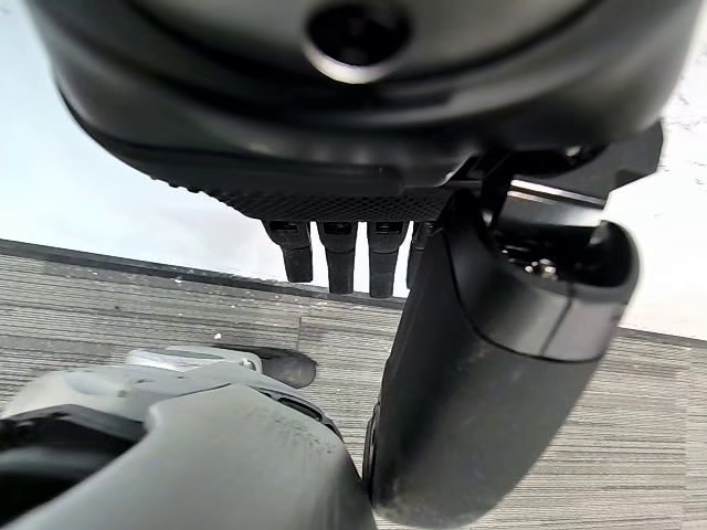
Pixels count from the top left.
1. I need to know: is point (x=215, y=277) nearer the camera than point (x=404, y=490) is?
No
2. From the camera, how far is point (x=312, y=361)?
Depth: 57.0 cm.
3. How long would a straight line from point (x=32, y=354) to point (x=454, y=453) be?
Estimated: 64.9 cm.
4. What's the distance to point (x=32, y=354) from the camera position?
Depth: 47.4 cm.
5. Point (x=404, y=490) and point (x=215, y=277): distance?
Straight line: 52.2 cm.
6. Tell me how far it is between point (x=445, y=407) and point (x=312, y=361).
I'd say 53.2 cm.
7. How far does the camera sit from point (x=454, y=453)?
The depth is 6.7 cm.
